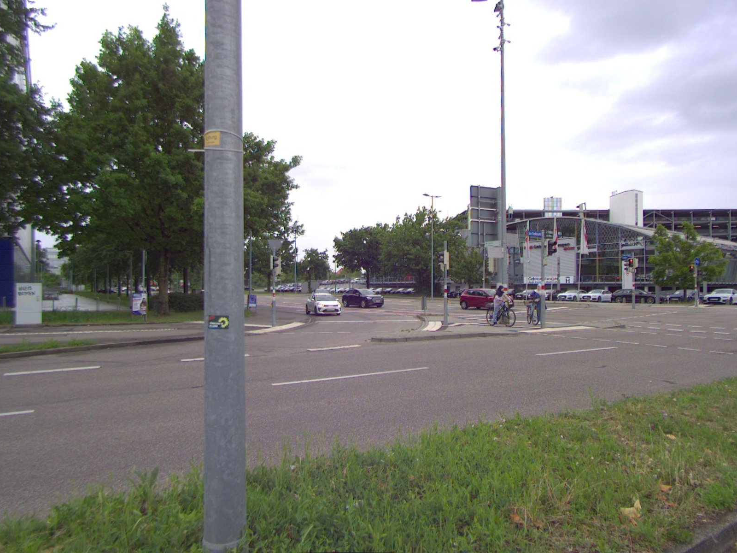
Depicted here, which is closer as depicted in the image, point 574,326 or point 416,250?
point 574,326

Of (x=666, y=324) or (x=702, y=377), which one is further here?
(x=666, y=324)

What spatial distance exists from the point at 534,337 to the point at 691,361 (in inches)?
164

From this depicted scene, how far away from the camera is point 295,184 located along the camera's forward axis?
88.8ft

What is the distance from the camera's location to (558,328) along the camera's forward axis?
15.7 metres

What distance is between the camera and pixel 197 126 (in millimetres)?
1999

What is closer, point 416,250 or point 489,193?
point 489,193

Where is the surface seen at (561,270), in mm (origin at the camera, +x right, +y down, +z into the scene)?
(28370, -864, 68012)

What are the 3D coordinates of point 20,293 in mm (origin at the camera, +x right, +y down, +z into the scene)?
(-12489, 599, 15773)

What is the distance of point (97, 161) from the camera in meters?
20.3

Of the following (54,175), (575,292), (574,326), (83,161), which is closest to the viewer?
(574,326)

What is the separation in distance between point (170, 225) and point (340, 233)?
5296 centimetres

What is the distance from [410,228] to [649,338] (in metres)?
51.8

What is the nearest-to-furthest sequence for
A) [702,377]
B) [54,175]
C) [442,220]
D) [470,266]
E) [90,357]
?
[702,377]
[90,357]
[54,175]
[470,266]
[442,220]

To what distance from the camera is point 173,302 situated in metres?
30.0

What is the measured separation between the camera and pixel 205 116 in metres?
2.00

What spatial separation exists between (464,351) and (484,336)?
10.5ft

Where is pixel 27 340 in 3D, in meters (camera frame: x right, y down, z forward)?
(-8.34, 1.51, 10.78)

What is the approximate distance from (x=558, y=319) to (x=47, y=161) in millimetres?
22893

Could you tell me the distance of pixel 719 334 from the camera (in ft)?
47.1

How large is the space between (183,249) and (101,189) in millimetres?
5934

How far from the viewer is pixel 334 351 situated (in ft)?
33.6

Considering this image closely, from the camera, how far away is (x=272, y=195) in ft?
84.1
